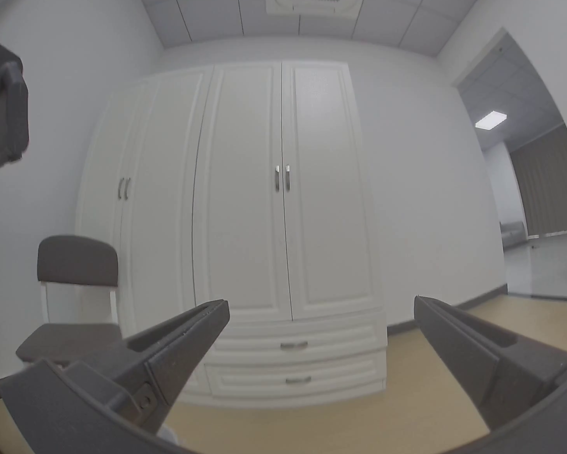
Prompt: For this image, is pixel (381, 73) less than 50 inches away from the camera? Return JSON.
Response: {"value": false}

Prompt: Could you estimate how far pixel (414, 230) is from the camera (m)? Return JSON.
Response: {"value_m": 1.363}

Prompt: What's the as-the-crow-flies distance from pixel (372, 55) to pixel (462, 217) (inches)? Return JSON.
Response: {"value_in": 75.5}

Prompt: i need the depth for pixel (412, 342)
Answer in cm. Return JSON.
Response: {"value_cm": 113.1}

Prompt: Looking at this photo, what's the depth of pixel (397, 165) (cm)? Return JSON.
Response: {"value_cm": 141.5}

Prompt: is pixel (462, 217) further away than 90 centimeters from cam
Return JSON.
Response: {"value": true}

